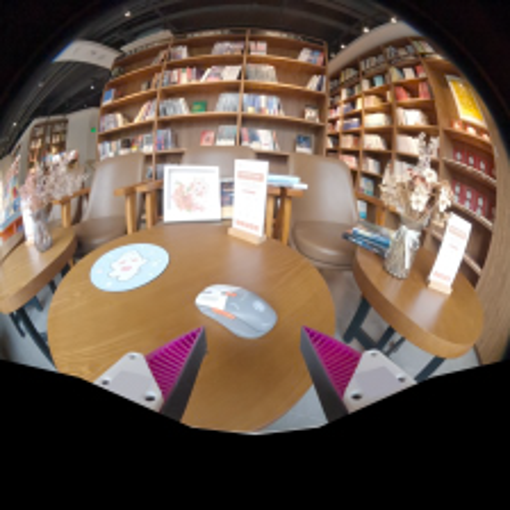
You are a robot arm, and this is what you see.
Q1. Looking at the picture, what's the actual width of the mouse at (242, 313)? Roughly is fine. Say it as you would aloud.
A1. sixty-one millimetres

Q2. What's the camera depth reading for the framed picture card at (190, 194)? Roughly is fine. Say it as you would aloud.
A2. nine hundred eighteen millimetres

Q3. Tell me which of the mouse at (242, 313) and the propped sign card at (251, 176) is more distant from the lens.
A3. the propped sign card

